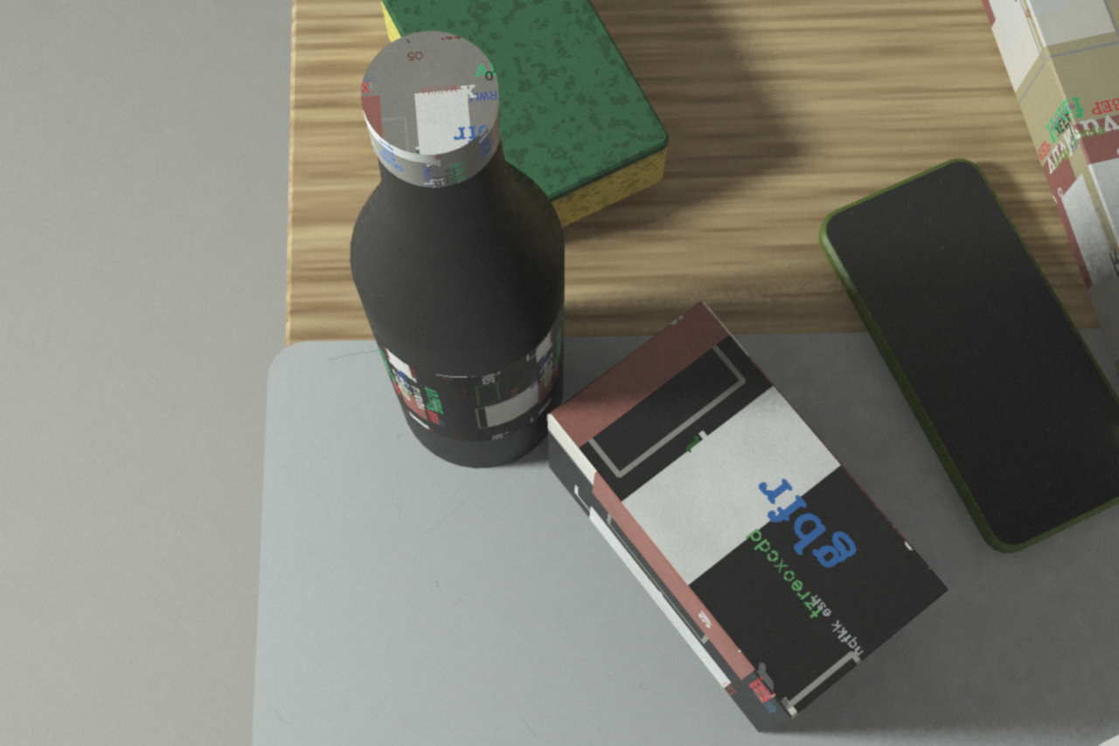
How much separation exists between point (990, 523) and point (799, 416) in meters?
0.10

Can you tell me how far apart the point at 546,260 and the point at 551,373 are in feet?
0.26

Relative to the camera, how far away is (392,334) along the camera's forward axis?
1.314ft

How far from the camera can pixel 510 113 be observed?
534mm

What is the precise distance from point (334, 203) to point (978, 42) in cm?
26.3

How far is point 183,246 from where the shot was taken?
1491 mm

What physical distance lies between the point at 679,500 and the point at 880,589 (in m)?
0.07

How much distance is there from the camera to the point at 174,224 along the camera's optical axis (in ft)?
4.92

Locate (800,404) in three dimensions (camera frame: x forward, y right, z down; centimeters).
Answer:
(53.8, 8.9, 1.1)

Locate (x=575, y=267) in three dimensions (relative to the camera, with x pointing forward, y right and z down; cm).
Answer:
(55.4, 0.6, -4.0)

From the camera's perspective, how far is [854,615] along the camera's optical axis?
443mm

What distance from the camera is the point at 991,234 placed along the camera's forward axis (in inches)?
21.62

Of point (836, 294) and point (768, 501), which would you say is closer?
point (768, 501)

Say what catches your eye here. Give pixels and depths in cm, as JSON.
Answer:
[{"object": "box", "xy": [736, 518], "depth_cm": 45.1}, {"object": "phone", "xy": [981, 352], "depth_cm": 53.6}]

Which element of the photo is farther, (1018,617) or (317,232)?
(317,232)

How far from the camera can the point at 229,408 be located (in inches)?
56.75

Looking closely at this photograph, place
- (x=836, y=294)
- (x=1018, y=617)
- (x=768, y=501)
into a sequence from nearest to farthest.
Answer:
(x=768, y=501) < (x=1018, y=617) < (x=836, y=294)

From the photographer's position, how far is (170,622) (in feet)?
4.53
